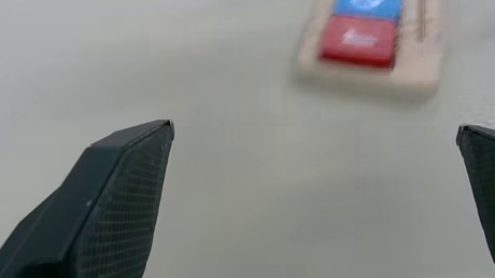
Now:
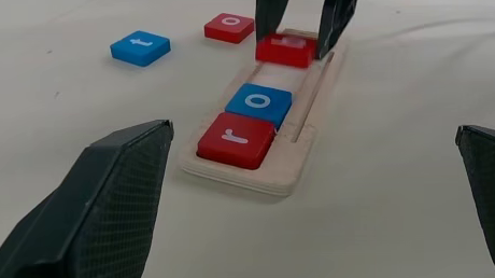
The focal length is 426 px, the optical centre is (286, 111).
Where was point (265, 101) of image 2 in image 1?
[374, 1]
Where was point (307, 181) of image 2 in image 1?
[441, 82]
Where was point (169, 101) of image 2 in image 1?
[258, 12]
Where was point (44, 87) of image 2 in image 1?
[117, 9]
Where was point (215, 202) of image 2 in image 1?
[349, 110]
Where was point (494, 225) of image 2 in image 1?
on the gripper
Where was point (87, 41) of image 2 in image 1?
out of view
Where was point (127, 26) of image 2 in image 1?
out of view
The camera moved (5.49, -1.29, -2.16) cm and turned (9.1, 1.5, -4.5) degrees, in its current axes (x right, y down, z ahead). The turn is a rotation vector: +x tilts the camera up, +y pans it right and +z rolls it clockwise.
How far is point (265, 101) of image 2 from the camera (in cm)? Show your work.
In image 1: (374, 1)
Lens distortion: small
Without the rotation = (374, 1) rotated by (-9.1, -1.5, 4.5) degrees = (366, 78)
Disparity in x = 366 - 265 = 101 px
Pixels from centre = 366 - 286 = 80 px
Depth = (focal length * move right - pixels from centre * move ahead) / disparity = (426 * 5.49 - 80 * (-2.16)) / 101 = (2338.74 - (-172.8)) / 101 = 2511.54 / 101 = 24.9 cm
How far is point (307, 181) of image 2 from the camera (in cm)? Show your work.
In image 1: (441, 82)
Lens distortion: small
Without the rotation = (441, 82) rotated by (-9.1, -1.5, 4.5) degrees = (428, 161)
Disparity in x = 428 - 307 = 121 px
Pixels from centre = 428 - 286 = 142 px
Depth = (focal length * move right - pixels from centre * move ahead) / disparity = (426 * 5.49 - 142 * (-2.16)) / 121 = (2338.74 - (-306.72)) / 121 = 2645.46 / 121 = 21.9 cm
